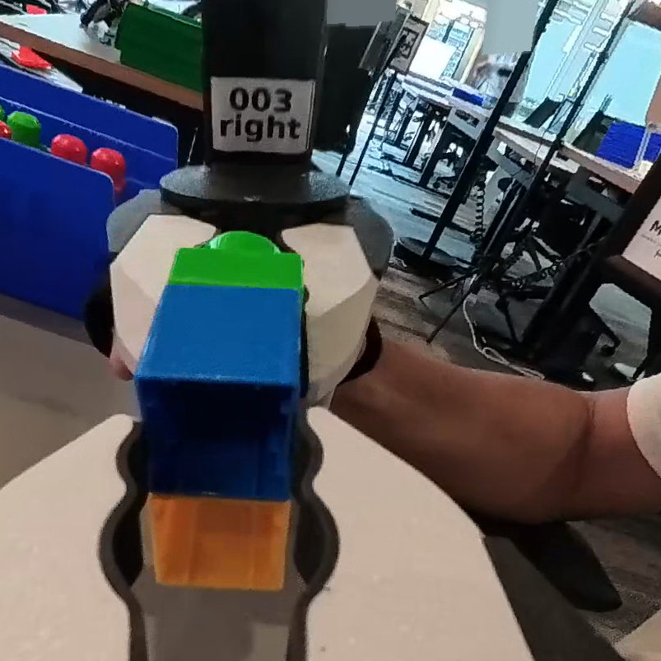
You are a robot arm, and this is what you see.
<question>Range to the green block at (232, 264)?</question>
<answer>16.0 centimetres.</answer>
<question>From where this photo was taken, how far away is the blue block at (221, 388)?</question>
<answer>12.3 centimetres.</answer>
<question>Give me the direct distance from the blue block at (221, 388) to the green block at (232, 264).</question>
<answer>4.5 centimetres.</answer>
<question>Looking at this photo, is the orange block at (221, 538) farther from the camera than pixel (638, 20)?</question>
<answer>No.</answer>
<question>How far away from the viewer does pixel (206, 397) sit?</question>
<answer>12.5 centimetres.</answer>
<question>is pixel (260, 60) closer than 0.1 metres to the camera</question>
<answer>No.</answer>
